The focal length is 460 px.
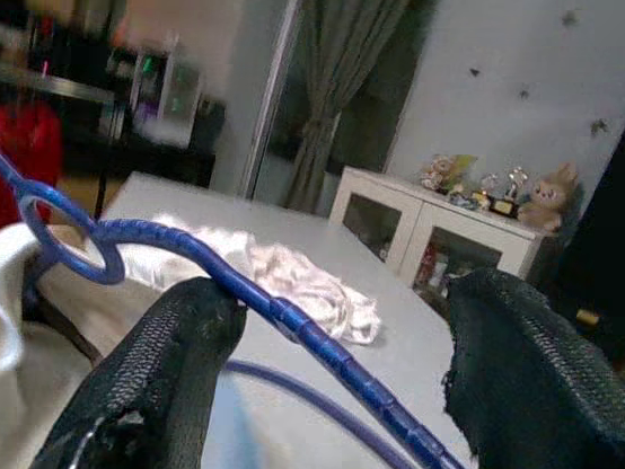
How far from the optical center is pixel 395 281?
1.067 m

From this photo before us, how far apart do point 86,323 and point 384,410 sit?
13.5cm

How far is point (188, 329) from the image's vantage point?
7.5 centimetres

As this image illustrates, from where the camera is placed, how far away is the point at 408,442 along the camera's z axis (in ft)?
0.261

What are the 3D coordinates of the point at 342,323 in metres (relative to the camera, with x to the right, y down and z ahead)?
(0.047, 0.139, 0.709)

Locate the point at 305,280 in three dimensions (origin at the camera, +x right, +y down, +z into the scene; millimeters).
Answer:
(-13, 79, 784)

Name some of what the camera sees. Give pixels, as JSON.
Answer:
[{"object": "blue hanger", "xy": [283, 312]}]

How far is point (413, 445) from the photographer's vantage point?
79mm

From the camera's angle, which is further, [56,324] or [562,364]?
[56,324]

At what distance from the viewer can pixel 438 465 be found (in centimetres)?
7.8

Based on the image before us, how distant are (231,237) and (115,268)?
0.643 metres

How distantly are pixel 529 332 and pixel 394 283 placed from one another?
0.994 m

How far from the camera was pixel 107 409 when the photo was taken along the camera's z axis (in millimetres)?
57

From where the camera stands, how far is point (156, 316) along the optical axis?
0.246 feet

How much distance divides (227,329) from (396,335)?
0.729 m

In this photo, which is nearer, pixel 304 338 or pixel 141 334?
pixel 141 334

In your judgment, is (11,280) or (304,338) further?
(11,280)

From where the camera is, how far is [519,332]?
0.239 feet
